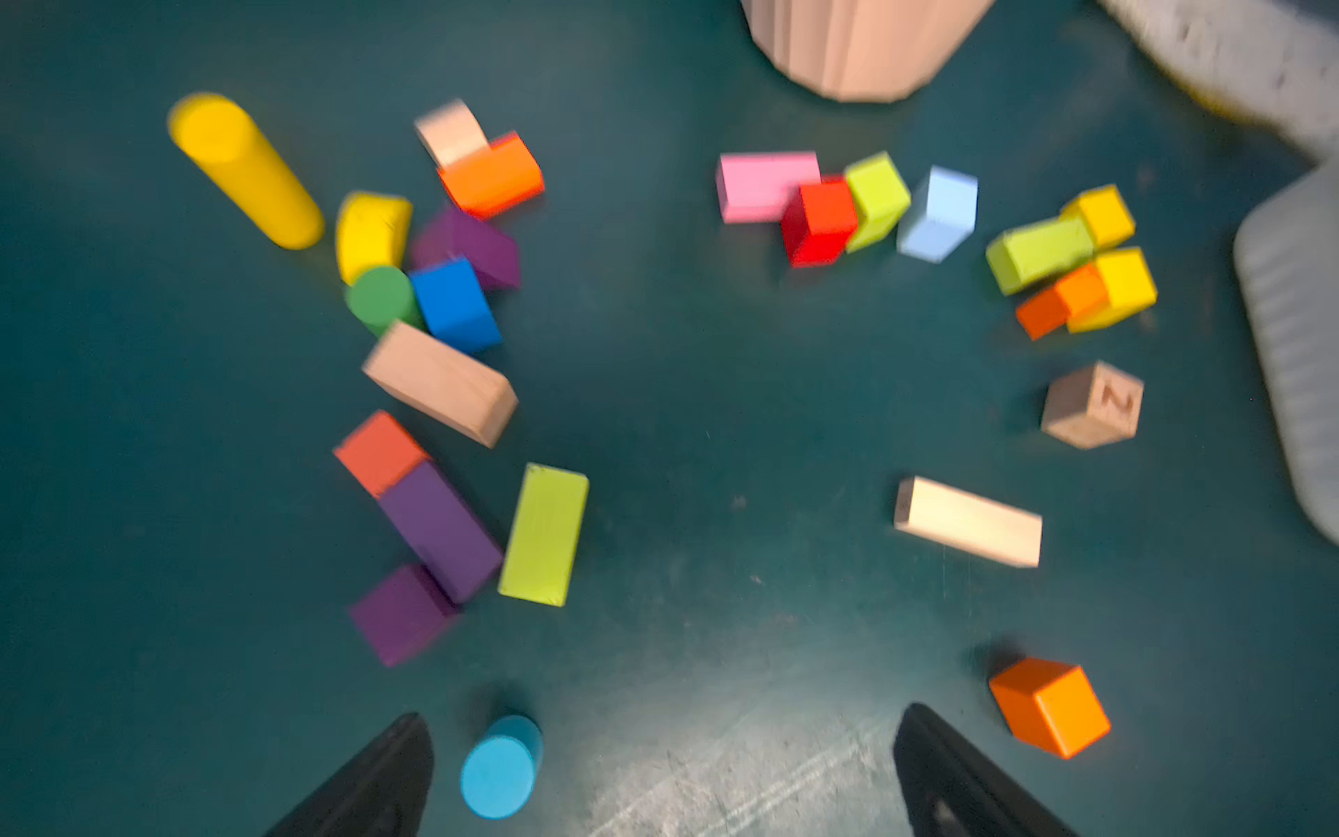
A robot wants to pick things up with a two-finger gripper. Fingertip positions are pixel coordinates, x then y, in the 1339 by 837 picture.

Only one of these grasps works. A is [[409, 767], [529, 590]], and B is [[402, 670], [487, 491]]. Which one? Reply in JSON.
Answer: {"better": "B", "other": "finger_hits_object"}

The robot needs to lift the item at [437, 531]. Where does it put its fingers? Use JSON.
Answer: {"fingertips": [[370, 651], [481, 482]]}

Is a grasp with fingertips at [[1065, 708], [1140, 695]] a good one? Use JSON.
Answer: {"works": false, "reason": "finger_hits_object"}

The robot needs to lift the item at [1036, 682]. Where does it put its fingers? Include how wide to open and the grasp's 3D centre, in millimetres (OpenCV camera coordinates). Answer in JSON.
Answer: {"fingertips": [[1000, 631], [1065, 762]], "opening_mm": 66, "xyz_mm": [193, 116, 241]}

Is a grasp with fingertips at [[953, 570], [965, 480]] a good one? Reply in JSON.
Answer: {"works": true}

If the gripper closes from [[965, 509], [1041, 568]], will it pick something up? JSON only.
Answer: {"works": false, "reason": "finger_hits_object"}

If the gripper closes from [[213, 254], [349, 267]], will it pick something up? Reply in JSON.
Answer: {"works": false, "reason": "misses"}

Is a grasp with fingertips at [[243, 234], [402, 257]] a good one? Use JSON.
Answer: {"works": false, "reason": "slips"}

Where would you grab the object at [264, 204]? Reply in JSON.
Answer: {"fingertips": [[214, 217], [305, 152]]}

